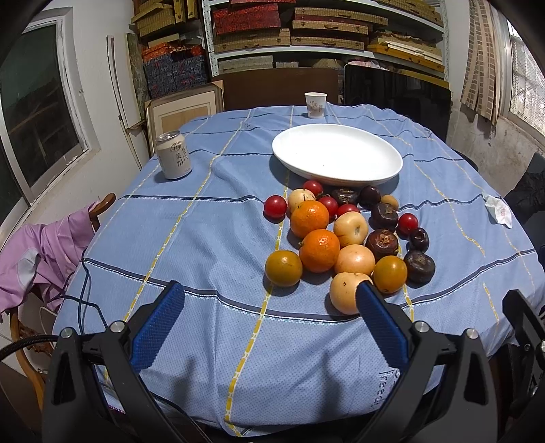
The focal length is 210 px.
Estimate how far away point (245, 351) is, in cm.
15.9
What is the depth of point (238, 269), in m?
0.229
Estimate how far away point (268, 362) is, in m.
0.150
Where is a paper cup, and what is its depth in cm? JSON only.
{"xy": [315, 99], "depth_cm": 56.6}
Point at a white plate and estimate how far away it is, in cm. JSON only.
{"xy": [330, 154], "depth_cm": 40.1}
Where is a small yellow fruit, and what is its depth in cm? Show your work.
Location: (282, 265)
Opposite edges: (265, 268), (302, 268)
Size in pixels = 302 - 265 = 37 px
Actual size: about 3.6 cm
Depth = focal length * actual size / size in pixels = 210 * 3.6 / 37 = 20.4 cm
